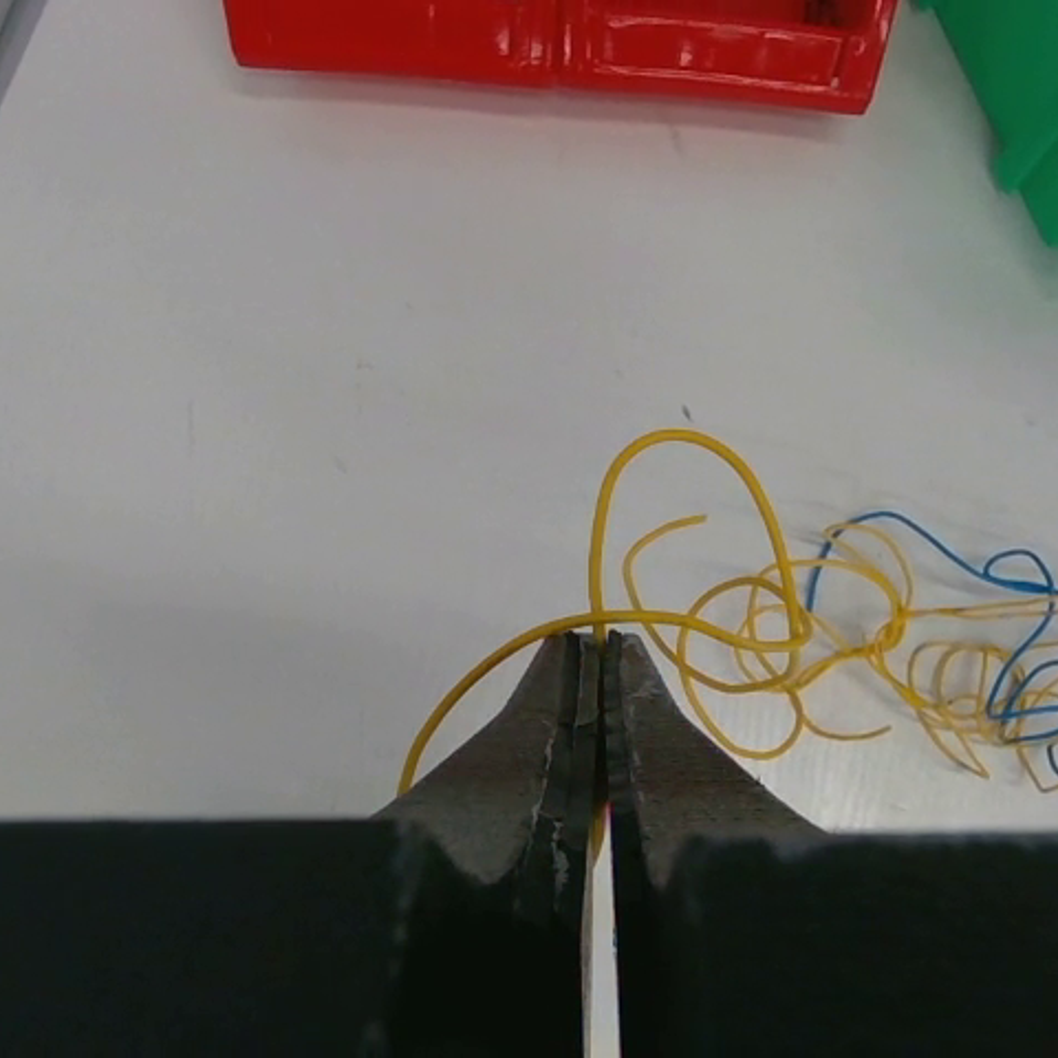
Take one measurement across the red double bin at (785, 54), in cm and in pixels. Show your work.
True span ~ 24.6 cm
Edges: (239, 57), (880, 57)
Span in pixels = 880 - 239 = 641 px
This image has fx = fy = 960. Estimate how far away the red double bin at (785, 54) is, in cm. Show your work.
Distance from the camera = focal length * true span / span in pixels = 960 * 24.6 / 641 = 36.8 cm
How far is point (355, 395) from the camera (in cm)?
37.0
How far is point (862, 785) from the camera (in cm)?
34.2
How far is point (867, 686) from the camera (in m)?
0.349
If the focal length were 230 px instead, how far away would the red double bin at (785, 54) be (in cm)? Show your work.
Distance from the camera = focal length * true span / span in pixels = 230 * 24.6 / 641 = 8.8 cm
